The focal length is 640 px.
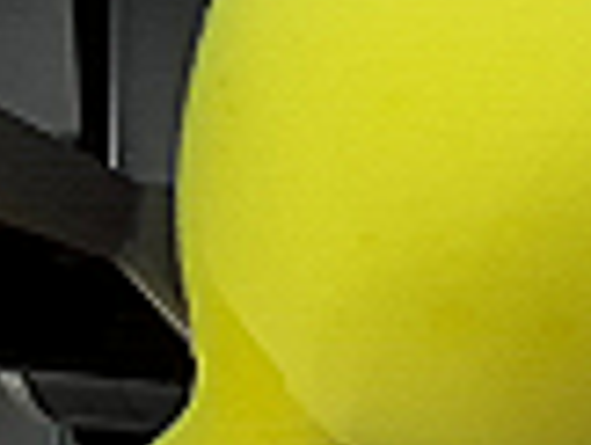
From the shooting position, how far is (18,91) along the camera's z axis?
458 millimetres

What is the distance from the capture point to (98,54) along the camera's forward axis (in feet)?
1.480

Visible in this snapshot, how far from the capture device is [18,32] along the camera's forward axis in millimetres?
453

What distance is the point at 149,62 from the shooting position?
44.7cm

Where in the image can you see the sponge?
(558, 164)

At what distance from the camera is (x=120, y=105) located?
1.497 ft

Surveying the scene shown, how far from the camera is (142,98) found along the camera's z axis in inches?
17.72
